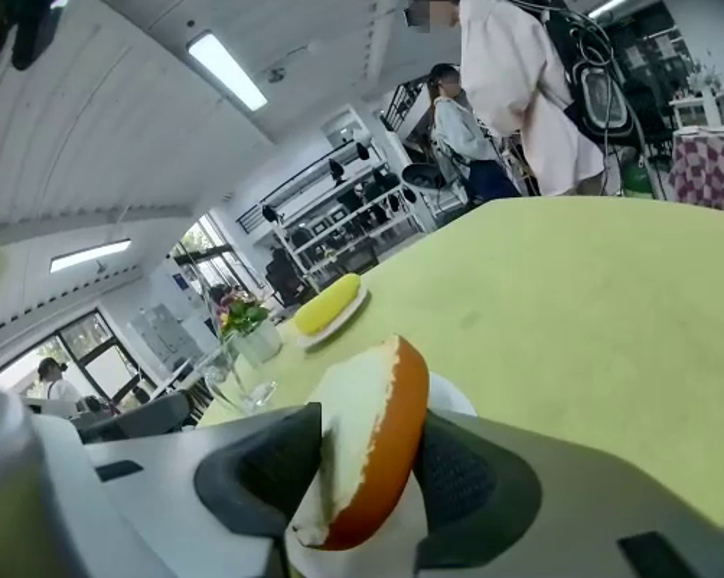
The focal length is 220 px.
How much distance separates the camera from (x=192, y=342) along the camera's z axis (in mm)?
3699

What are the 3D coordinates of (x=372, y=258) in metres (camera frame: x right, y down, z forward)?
(0.147, -0.413, 2.940)

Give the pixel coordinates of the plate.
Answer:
(367, 568)

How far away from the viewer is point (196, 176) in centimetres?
268.4

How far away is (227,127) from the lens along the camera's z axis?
2.187 m

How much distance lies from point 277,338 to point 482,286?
0.396 metres

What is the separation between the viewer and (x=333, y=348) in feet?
1.072

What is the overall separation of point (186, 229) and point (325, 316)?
471.9 centimetres

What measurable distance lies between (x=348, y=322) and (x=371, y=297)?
0.069m

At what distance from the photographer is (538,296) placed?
18.3 cm

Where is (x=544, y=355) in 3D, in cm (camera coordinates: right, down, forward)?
(13.7, 4.8, 13.0)

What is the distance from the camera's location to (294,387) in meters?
0.284

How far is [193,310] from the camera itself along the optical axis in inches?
174.56

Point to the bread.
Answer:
[369,433]

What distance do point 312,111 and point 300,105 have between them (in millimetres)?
308

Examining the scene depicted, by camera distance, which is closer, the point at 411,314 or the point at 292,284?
the point at 411,314

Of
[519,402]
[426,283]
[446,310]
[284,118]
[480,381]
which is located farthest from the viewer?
[284,118]

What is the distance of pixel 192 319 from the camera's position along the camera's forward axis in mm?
4037
